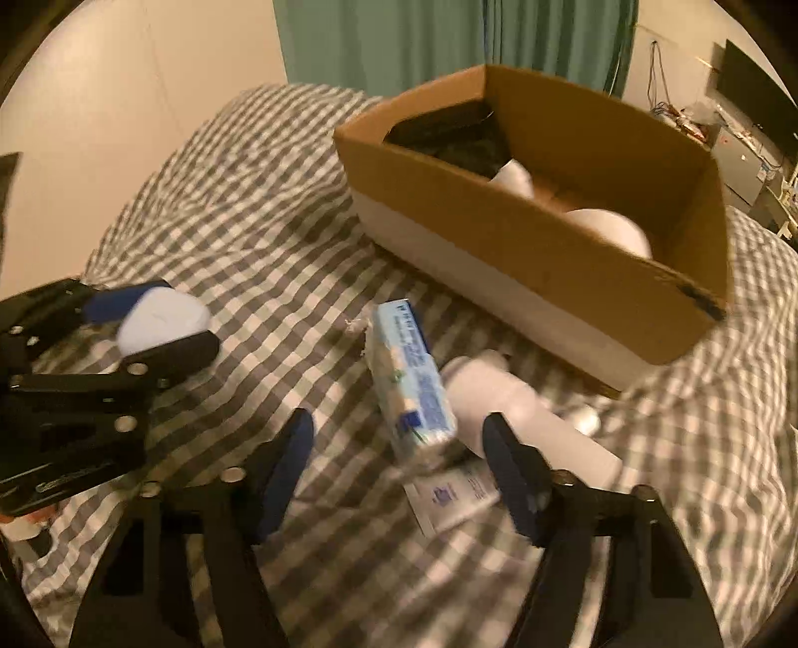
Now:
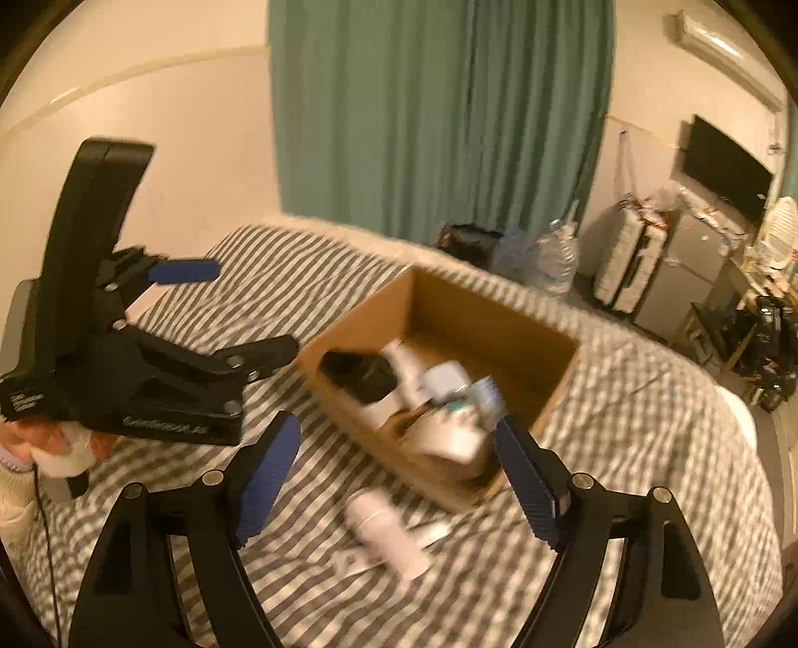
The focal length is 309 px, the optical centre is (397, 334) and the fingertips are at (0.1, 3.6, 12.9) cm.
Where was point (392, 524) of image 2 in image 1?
[537, 407]
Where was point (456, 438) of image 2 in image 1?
[622, 234]
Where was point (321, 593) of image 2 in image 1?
[395, 579]
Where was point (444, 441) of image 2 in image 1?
[612, 233]
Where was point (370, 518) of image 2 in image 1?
[504, 397]
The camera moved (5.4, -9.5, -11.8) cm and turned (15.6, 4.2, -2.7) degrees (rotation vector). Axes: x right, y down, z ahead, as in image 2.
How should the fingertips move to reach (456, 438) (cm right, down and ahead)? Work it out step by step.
In image 1: (622, 234)
Lens distortion: too large to triangulate
Depth ≈ 24.7 cm
Right of the camera ≈ 5.0 cm
Down from the camera ≈ 8.8 cm
From the fingertips = (right, down, depth) - fingertips = (5.0, 8.8, 24.7) - (0.1, 3.6, 12.9) = (4.9, 5.2, 11.8) cm
Between the fingers? no
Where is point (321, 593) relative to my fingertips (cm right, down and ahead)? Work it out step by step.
In image 1: (395, 579)
Lens distortion: too large to triangulate
Depth ≈ 18.8 cm
Right of the camera ≈ -6.6 cm
Down from the camera ≈ 22.3 cm
From the fingertips = (right, down, depth) - fingertips = (-6.6, 22.3, 18.8) - (0.1, 3.6, 12.9) = (-6.7, 18.7, 5.9) cm
Between the fingers? no
